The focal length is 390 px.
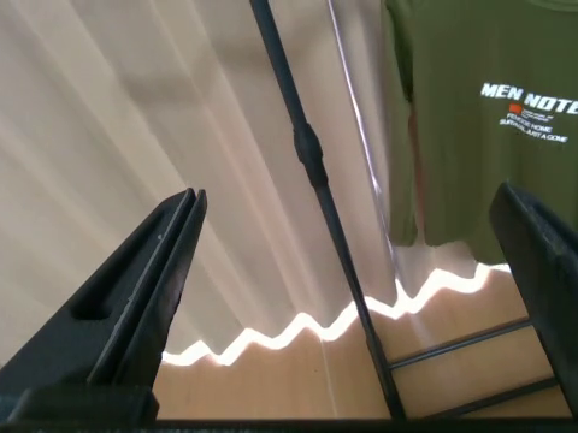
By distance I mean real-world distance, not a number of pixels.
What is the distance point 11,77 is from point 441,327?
1158 mm

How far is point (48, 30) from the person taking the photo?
63.0cm

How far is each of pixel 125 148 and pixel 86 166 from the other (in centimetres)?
9.2

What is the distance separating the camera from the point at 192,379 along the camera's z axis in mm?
1287

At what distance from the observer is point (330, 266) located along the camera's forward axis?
105.3 centimetres

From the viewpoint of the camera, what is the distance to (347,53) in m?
0.680

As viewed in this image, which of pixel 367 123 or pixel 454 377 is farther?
pixel 454 377

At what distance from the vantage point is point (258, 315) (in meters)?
1.183

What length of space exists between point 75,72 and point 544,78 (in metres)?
0.697

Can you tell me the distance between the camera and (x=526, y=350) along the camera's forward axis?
39.12 inches

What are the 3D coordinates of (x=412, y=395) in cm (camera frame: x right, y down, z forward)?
(33.6, 48.6, 102.9)

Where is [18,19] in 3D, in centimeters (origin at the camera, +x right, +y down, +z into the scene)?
(-40.5, -29.7, 61.4)

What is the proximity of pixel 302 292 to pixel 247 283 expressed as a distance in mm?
161

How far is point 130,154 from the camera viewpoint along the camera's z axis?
0.785 metres

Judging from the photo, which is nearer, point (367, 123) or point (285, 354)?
point (367, 123)

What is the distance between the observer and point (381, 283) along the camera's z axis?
42.85 inches

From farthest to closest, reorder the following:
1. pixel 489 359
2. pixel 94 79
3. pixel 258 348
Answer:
1. pixel 258 348
2. pixel 489 359
3. pixel 94 79

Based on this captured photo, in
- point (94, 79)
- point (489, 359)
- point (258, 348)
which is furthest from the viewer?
point (258, 348)

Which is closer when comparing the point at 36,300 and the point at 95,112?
the point at 95,112

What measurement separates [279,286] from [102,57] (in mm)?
702

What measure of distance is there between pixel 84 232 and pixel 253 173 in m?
0.409

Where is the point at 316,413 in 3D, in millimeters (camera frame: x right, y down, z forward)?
(77, 548, 1076)

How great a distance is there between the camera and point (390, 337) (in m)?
1.155
